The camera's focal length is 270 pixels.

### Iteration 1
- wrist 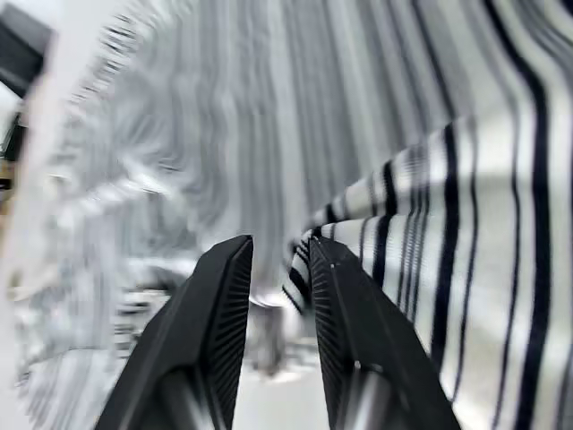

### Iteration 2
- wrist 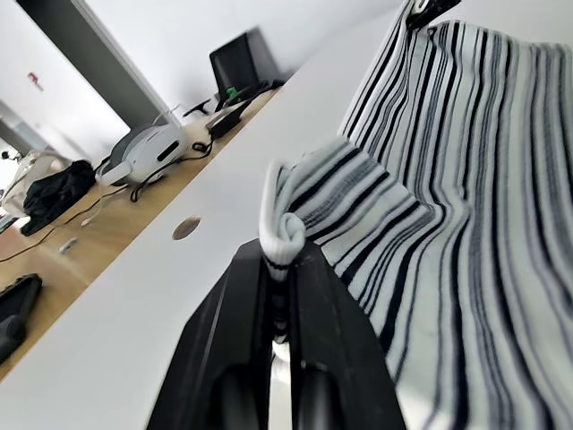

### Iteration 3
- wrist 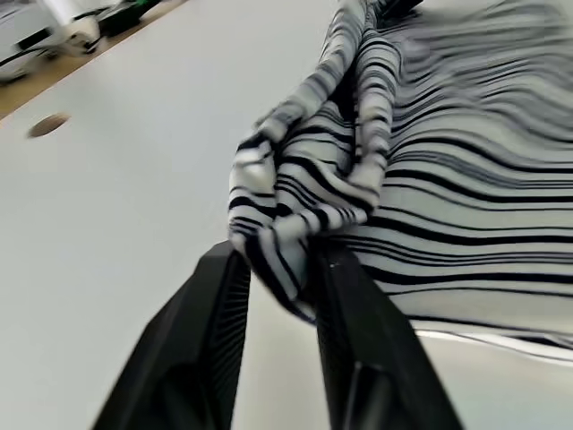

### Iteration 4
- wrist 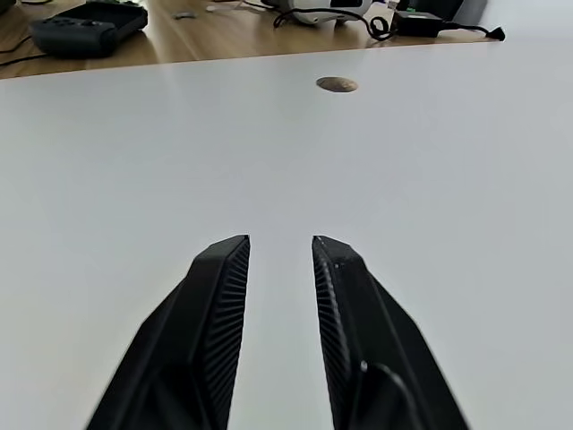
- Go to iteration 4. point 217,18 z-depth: 21.0 in
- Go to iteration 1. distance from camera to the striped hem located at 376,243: 3.7 in
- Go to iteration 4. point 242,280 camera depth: 3.1 in
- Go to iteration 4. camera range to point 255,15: 22.3 in
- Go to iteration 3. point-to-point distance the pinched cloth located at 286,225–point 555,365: 3.9 in
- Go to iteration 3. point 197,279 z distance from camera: 2.6 in
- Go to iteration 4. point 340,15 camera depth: 20.9 in
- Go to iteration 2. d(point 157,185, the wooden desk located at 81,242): 8.0 in
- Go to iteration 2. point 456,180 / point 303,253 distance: 6.7 in
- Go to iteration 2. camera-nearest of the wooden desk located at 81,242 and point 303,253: Point 303,253
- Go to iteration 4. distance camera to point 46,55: 13.9 in
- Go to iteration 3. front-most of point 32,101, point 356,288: Point 356,288
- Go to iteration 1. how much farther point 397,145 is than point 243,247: 1.2 in
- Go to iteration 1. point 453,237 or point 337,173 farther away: Point 337,173
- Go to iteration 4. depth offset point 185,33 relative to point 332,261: 15.1 in
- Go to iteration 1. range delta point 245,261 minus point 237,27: -4.9 in
